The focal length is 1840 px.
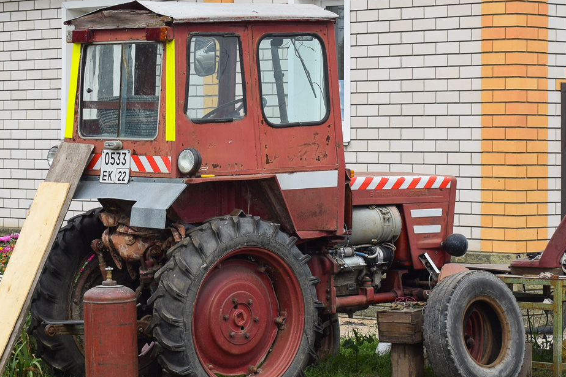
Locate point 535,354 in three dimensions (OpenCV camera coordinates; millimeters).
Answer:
(2036, 1343, 14847)

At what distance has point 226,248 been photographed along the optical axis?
11.4 metres

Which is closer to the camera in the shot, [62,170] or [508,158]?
[62,170]

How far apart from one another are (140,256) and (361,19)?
26.2 feet

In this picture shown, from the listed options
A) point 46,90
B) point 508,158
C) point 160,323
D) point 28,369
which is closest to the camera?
point 160,323

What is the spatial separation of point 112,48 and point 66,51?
10.9 meters

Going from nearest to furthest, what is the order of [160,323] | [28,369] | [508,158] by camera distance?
1. [160,323]
2. [28,369]
3. [508,158]

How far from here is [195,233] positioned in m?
11.3

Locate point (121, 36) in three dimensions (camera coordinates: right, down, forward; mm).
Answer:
(-1078, -1017, 12268)

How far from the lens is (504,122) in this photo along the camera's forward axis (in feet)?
59.2

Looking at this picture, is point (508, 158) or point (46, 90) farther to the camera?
point (46, 90)

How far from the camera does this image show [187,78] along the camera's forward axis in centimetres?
1169

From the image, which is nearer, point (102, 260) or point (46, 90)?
point (102, 260)

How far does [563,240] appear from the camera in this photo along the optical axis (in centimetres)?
1399

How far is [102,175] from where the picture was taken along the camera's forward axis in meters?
12.3

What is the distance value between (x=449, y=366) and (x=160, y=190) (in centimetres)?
236

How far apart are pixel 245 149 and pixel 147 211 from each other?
120 centimetres

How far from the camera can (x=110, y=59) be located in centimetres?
1247

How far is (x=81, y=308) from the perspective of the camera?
13.1 metres

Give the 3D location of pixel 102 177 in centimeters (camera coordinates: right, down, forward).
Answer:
(-121, -7, 1229)

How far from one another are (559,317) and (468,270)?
820mm

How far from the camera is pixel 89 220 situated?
1316 centimetres

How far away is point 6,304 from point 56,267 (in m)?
1.32
